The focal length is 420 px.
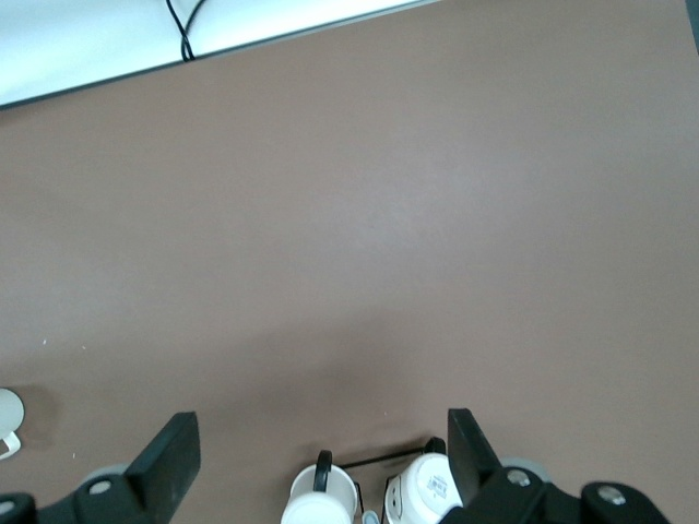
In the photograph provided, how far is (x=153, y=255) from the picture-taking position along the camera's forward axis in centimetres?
65.4

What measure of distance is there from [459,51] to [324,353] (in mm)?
500

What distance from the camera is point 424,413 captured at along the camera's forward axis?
2.126ft

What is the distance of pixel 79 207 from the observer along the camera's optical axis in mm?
654

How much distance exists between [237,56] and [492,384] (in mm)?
635

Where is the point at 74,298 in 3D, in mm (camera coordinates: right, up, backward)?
(-436, -55, -658)

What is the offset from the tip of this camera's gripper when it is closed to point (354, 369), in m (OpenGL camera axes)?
(0.014, -0.103, -0.486)

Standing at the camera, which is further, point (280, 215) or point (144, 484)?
point (280, 215)

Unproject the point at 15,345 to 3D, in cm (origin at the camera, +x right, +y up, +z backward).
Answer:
(-53.2, -13.0, -66.2)

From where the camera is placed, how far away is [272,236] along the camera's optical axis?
2.131 feet

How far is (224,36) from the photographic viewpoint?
2.098 ft

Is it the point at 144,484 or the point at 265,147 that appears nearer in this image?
the point at 144,484

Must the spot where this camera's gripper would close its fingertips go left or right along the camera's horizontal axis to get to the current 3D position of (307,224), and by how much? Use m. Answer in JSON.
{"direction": "left", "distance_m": 0.058}

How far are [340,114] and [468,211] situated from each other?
24.4 cm

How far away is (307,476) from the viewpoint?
57.2cm

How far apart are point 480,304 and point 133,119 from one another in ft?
1.980

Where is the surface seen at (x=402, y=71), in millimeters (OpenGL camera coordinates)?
(76, 291, -636)

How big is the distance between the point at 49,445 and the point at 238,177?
1.711 feet

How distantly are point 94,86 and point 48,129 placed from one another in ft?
0.322

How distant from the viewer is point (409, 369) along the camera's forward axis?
2.124 feet

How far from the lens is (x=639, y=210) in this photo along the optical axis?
632 mm

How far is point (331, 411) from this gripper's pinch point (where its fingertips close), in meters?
0.516

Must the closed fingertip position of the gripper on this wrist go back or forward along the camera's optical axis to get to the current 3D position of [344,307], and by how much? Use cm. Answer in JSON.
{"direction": "forward", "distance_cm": 48.4}

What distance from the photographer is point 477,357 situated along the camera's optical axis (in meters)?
0.644

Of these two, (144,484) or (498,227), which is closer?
(144,484)
